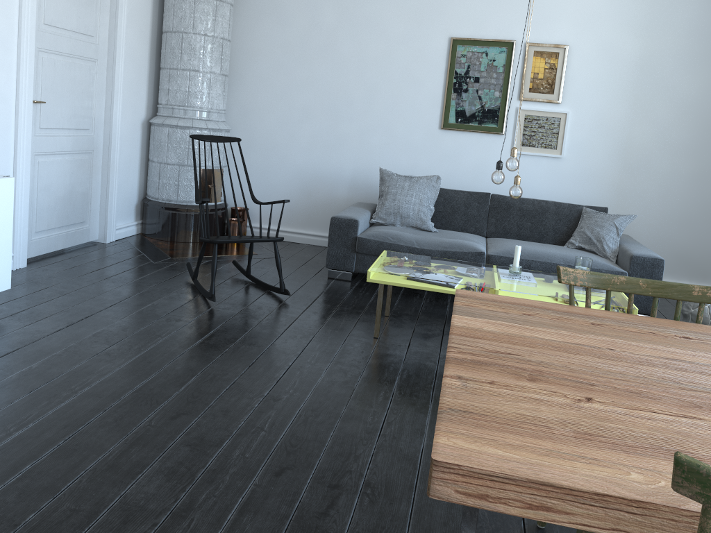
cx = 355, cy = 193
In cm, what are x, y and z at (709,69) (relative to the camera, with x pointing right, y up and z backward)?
(293, 102, -505)

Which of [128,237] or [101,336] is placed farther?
[128,237]

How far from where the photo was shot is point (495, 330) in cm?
153

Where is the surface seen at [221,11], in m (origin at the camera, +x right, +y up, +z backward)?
(-1.18, 1.60, -5.36)

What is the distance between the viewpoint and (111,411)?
236 centimetres

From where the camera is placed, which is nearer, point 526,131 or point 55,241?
point 55,241

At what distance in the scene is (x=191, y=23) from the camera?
207 inches

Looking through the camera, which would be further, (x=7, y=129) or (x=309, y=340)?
(x=7, y=129)

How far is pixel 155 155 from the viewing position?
5400 mm

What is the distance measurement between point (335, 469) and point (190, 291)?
84.6 inches

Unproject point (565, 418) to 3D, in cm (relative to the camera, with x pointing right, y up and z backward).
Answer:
(37, -40, -108)

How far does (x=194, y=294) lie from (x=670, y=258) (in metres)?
3.96

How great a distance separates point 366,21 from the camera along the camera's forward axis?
18.3 ft

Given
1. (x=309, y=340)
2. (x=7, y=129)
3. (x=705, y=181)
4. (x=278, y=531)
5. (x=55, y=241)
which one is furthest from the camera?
(x=705, y=181)

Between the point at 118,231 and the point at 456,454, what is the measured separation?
488 cm

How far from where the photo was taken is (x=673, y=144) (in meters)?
5.16

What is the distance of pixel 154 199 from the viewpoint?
543 centimetres

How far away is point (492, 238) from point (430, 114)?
127cm

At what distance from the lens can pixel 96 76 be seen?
4836 millimetres

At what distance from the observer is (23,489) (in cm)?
184

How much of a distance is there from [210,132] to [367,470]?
12.5ft

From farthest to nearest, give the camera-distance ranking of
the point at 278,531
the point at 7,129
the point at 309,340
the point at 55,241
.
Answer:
the point at 55,241, the point at 7,129, the point at 309,340, the point at 278,531

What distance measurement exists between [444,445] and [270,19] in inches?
209
